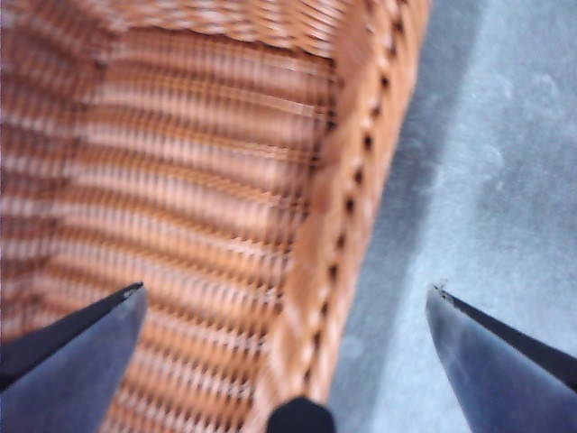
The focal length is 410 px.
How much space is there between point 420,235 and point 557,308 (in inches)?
2.40

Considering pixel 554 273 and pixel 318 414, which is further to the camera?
pixel 554 273

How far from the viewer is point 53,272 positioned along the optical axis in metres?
0.22

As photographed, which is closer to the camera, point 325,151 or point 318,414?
point 318,414

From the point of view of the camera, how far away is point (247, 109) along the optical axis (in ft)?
0.65

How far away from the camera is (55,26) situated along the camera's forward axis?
194 millimetres

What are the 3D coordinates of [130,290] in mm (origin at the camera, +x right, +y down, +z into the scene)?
(-48, 22, 119)

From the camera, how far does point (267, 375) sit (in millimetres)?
169

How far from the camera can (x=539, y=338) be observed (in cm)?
16.9

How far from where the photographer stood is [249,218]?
0.656 ft

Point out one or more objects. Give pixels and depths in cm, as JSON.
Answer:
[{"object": "basket", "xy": [181, 199], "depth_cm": 20.8}]

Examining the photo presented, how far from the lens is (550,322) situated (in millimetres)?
168

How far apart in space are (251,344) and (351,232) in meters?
0.10

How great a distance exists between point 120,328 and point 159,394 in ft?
0.41

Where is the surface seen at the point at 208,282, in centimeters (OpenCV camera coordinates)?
(-4.4, 3.4, 20.4)

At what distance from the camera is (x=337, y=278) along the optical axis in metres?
0.13

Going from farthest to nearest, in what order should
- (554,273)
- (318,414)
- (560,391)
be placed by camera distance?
(554,273)
(318,414)
(560,391)

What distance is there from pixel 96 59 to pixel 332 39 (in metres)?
0.13
